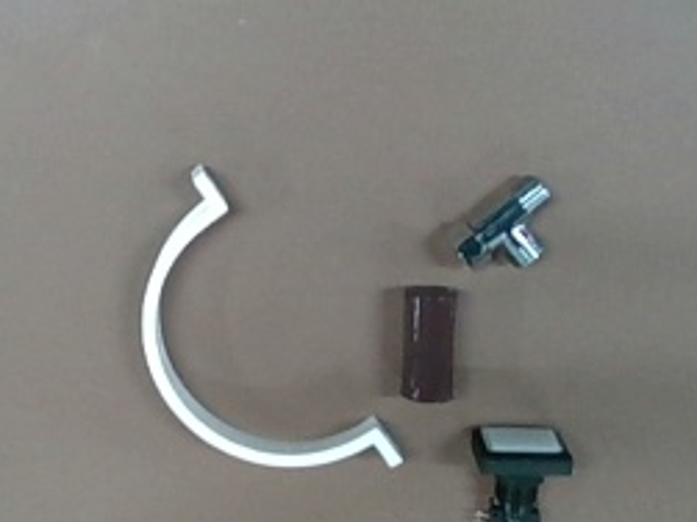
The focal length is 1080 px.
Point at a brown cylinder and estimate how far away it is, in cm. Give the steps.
Location: (431, 306)
Endpoints: (427, 401), (430, 287)
Size in pixels = sqrt((430 - 427)**2 + (401 - 287)**2) = 114 px
Physical size ~ 6.3 cm
Depth = focal length * physical size / size in pixels = 1080 * 6.3 / 114 = 59.7 cm
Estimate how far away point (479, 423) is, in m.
0.619
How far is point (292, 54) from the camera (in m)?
0.592
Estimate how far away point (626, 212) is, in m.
0.596
